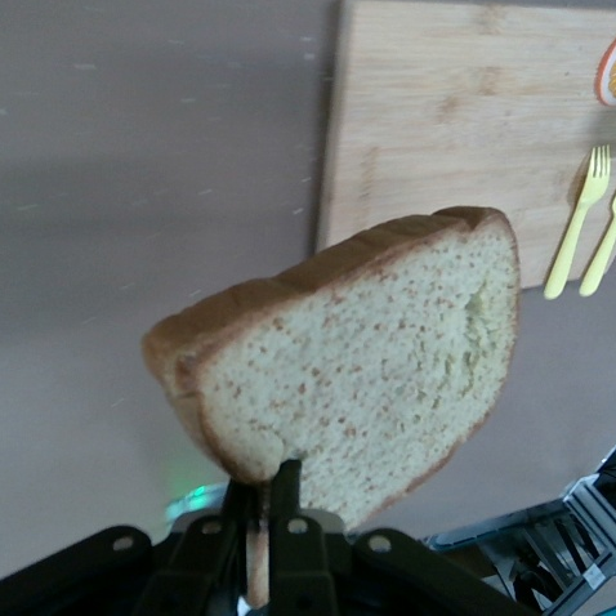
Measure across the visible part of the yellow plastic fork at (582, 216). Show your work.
True size ≈ 15.3 cm
Opposite edges: (555, 298), (607, 145)
Size in the image = √((607 - 555)² + (298 - 145)²) = 162 px
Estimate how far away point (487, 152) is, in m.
0.38
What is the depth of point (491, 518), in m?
0.87
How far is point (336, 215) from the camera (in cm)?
36.8
